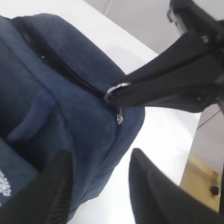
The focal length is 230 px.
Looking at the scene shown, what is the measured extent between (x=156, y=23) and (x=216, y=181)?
109.7 cm

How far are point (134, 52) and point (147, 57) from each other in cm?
5.1

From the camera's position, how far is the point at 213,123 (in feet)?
4.092

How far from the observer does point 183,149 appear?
0.541 meters

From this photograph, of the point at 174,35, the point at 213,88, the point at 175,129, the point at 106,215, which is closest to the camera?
the point at 213,88

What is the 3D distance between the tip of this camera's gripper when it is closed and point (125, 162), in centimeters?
31.3

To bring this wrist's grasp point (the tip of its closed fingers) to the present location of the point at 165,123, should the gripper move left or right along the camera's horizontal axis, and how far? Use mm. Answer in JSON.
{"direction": "right", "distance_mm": 134}

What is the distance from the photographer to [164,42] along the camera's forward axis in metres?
0.943

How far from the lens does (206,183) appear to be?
145.9 centimetres

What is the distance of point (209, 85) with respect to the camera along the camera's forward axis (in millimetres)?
146

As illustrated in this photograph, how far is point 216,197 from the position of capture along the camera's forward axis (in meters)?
1.427

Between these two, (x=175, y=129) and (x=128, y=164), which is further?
(x=175, y=129)

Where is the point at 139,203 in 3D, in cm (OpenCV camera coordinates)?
(1.1, 3.8, 9.9)

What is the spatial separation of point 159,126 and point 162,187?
471 mm

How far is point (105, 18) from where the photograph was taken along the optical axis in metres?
0.770

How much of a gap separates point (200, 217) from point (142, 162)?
0.038 meters

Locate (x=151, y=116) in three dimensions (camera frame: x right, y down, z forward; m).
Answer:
(0.093, 0.010, 0.554)

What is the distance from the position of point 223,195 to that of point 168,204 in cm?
50.3

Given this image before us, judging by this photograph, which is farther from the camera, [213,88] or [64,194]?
[213,88]

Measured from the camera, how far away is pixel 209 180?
4.856 feet

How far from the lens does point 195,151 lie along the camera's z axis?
1.424 m

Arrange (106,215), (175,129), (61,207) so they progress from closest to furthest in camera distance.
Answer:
(61,207) → (106,215) → (175,129)

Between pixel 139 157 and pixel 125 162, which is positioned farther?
pixel 125 162

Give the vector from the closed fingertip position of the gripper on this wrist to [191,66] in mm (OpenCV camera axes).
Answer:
(55, -60, 26)

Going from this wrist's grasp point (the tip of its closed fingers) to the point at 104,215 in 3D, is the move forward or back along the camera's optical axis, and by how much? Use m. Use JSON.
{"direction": "forward", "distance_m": 0.225}

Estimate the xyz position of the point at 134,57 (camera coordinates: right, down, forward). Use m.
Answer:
(0.066, -0.164, 0.692)

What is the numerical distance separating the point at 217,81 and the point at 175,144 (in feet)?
1.338
